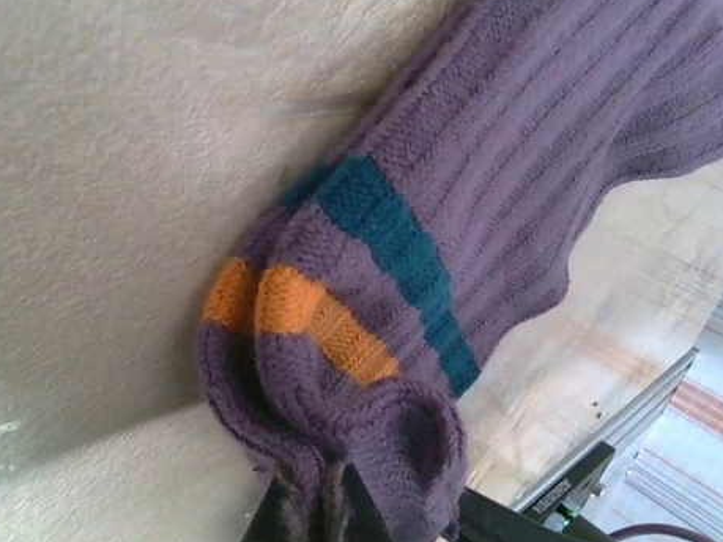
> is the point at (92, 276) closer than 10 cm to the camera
yes
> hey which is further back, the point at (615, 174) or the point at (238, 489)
Checking the point at (615, 174) against the point at (238, 489), the farther from the camera turns out to be the point at (615, 174).
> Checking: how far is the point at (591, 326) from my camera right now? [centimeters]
The distance from the camera to the point at (591, 326) is 26.7 cm.
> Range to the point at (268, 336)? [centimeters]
Relative to the camera, the point at (268, 336) sits at a depth of 8.6 cm.
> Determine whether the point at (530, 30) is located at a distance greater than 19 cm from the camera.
no
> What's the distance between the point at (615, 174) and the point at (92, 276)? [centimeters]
The distance separating the point at (615, 174) and the point at (92, 276) is roughly 13.6 cm.
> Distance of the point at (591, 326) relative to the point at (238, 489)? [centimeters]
The direct distance between the point at (238, 489) and the point at (591, 326) works out to 19.0 cm.
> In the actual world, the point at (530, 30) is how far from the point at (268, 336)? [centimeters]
The Euclidean distance from the point at (530, 30) to the point at (268, 336) measures 6.6 cm.
